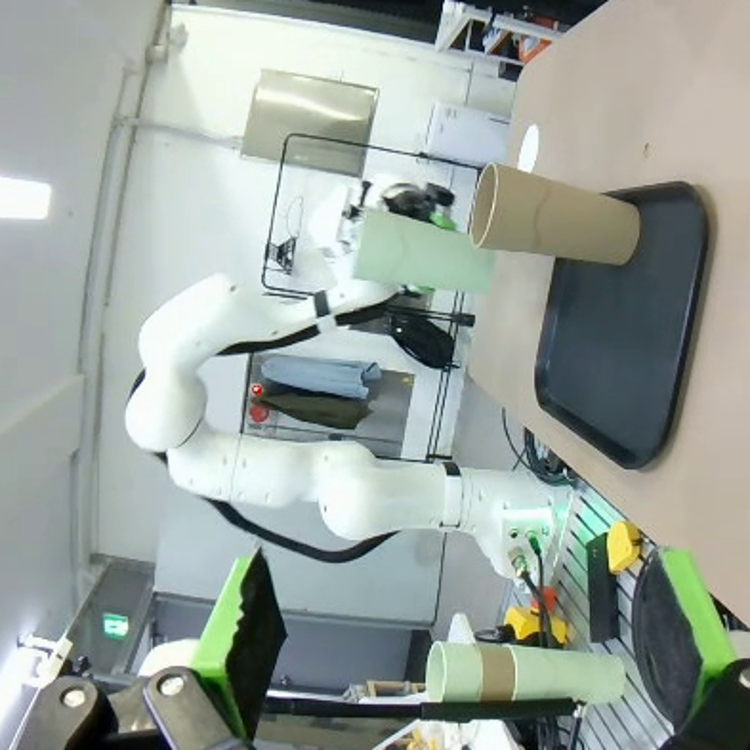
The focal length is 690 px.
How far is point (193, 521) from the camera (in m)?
4.355
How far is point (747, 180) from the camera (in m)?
0.500
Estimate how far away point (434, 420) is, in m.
4.665
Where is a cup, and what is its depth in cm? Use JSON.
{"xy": [527, 212], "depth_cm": 63.0}
